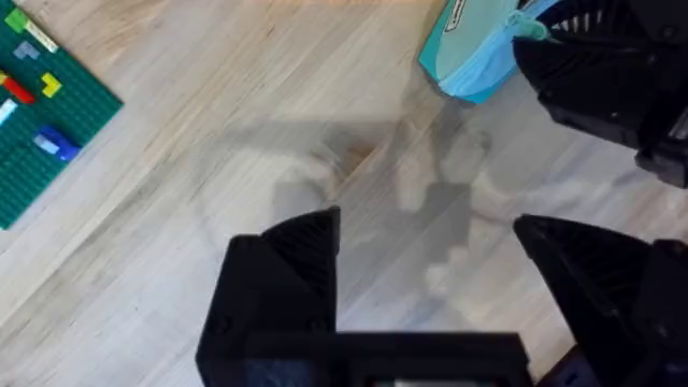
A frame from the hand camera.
Q: I'm wondering how far the green brick baseplate at column 44, row 108 is from pixel column 583, row 157. Use a full sentence.
A: Taking depth into account, pixel column 583, row 157 and the green brick baseplate at column 44, row 108 are 516 mm apart.
Q: checking depth order, pixel column 503, row 60 or pixel column 431, row 130 nearer the camera? Use a full sentence.
A: Of the two, pixel column 503, row 60 and pixel column 431, row 130, the one nearest the camera is pixel column 503, row 60.
Q: Tell me how far into the scene pixel column 31, row 276 sits, measured from the camera. Use a full sentence.
A: Pixel column 31, row 276 sits 369 mm from the camera.
Q: Tell me the distance from the camera to pixel column 276, row 80. Use a full sentence.
A: The distance from the camera to pixel column 276, row 80 comes out to 373 mm.
Q: Distance between pixel column 31, row 276 and pixel column 431, row 130 please
Use a full sentence.
A: A string stretched from pixel column 31, row 276 to pixel column 431, row 130 would measure 405 mm.
